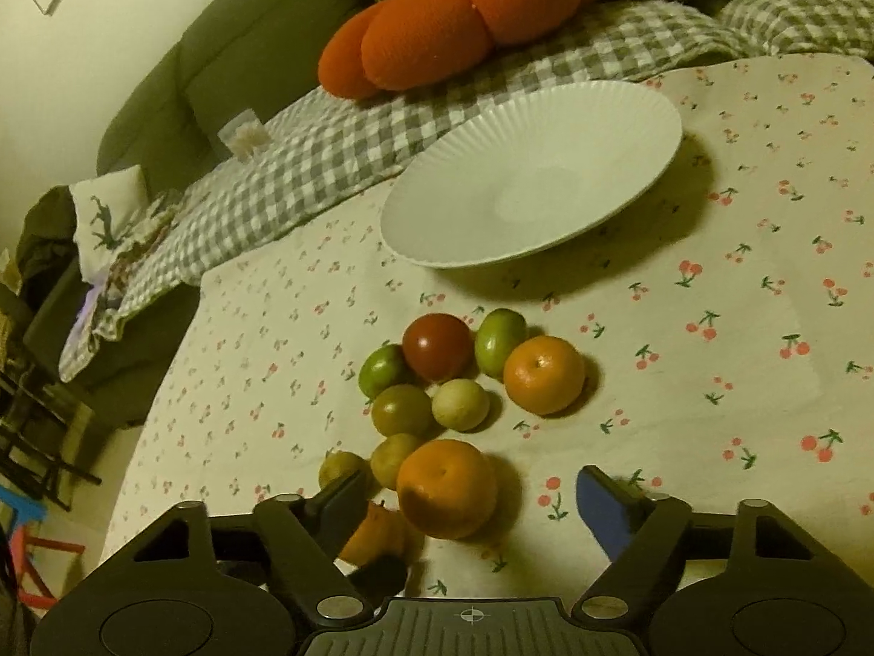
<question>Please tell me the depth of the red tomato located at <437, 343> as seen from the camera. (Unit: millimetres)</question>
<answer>That's 225 millimetres.</answer>
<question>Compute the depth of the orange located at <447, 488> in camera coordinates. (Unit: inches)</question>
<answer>Close to 7 inches.</answer>
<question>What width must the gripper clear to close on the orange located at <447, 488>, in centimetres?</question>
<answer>About 4 centimetres, judging by the image.</answer>
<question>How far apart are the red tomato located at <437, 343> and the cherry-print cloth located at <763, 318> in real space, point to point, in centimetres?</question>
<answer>Roughly 16 centimetres in a straight line.</answer>
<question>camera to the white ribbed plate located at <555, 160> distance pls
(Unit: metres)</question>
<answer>0.30 metres.</answer>
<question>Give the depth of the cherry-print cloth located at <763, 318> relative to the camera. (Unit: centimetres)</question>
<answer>Looks like 17 centimetres.</answer>
